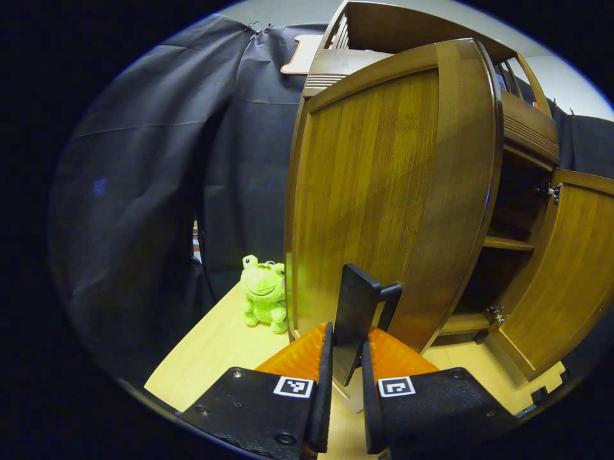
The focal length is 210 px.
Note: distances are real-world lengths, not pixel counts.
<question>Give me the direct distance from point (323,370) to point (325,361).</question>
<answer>Roughly 0.8 cm.</answer>
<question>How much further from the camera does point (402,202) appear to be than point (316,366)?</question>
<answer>Depth difference is 2.1 cm.</answer>
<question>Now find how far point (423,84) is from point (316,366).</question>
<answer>About 17.3 cm.</answer>
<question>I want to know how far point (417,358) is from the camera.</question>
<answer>7.1 cm.</answer>
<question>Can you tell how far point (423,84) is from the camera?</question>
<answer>Roughly 7.0 cm from the viewpoint.</answer>
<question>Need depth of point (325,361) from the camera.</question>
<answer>8.0 cm.</answer>
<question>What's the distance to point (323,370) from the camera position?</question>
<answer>Roughly 7.2 cm.</answer>
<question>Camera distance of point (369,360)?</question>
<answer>Around 7.5 cm.</answer>
